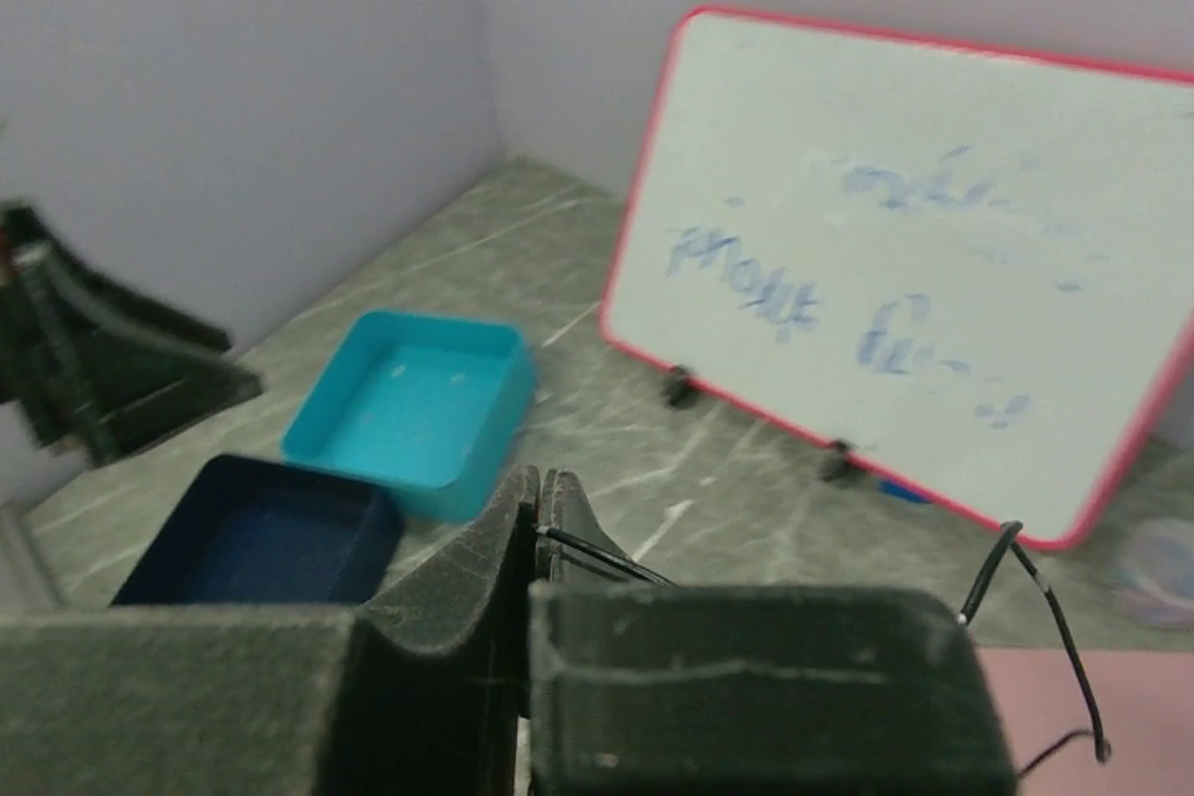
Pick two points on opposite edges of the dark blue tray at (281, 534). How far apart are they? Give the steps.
True size ~ 20.5 cm
Edges: (161, 530), (401, 528)
Size in the image = sqrt((401 - 161)**2 + (530 - 528)**2) = 240 px
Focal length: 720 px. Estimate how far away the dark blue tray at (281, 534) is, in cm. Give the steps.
Distance = focal length * true size / size in the image = 720 * 20.5 / 240 = 61.5 cm
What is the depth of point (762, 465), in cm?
60.6
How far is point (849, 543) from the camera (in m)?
0.552
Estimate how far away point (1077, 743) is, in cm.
44.5
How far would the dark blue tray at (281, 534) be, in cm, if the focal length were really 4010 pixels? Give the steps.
Distance = focal length * true size / size in the image = 4010 * 20.5 / 240 = 342.5 cm
